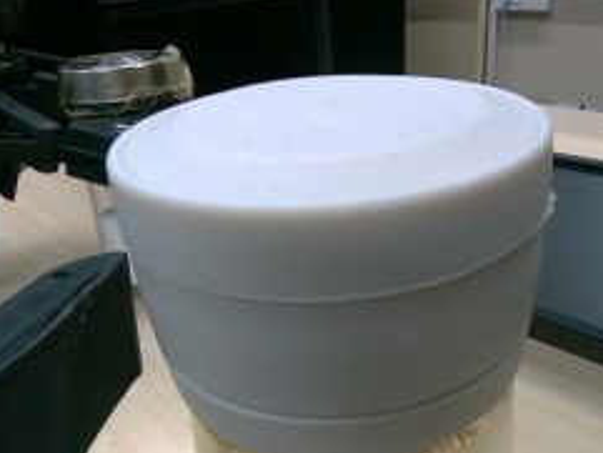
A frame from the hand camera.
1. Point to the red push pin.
no red push pin visible
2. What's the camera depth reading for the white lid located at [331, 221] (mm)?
53
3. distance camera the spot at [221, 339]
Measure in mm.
65
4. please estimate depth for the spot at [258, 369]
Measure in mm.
65
